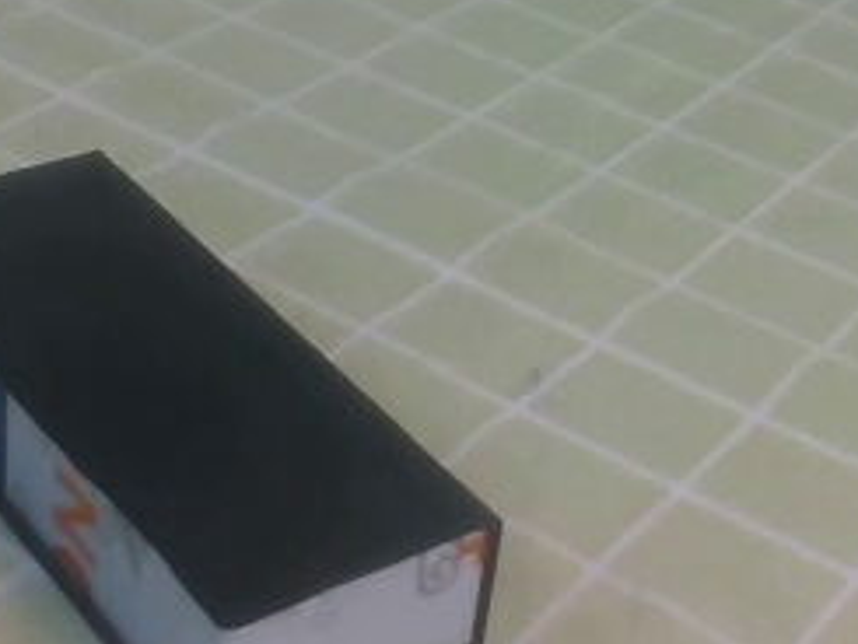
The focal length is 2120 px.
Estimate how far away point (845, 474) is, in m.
0.543
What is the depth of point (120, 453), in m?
0.449
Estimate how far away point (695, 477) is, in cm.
53.3
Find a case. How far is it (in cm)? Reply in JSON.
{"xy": [166, 421], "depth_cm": 46.1}
